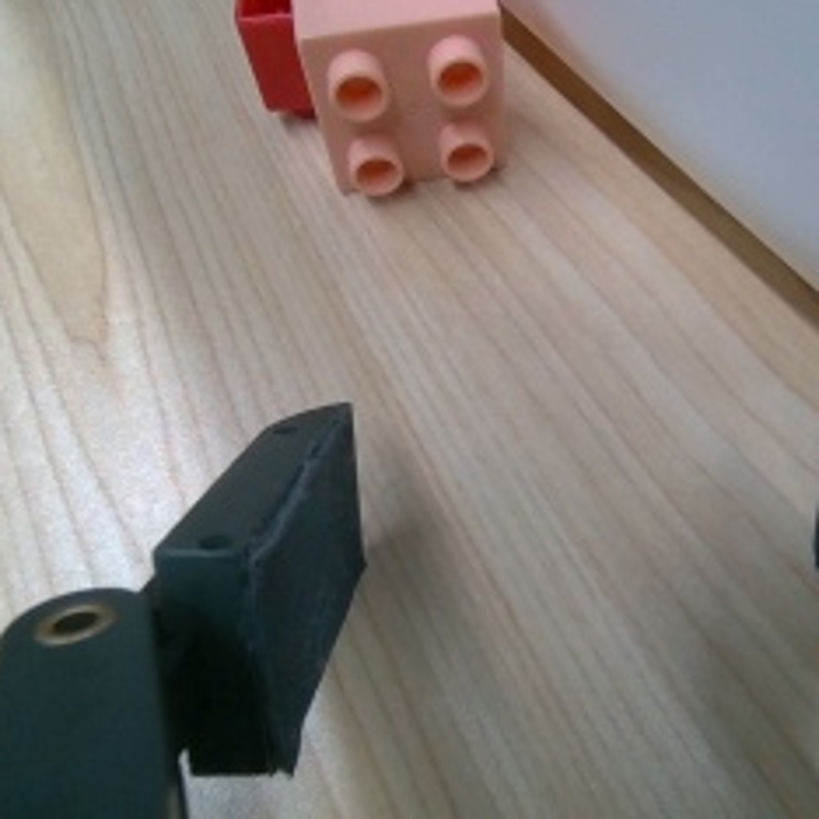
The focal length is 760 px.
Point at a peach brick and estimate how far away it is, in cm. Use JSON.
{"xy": [400, 75], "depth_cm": 12.4}
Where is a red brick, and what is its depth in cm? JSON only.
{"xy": [267, 40], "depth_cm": 13.5}
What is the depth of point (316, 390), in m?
0.120
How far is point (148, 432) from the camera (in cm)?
11.6
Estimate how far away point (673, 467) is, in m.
0.113
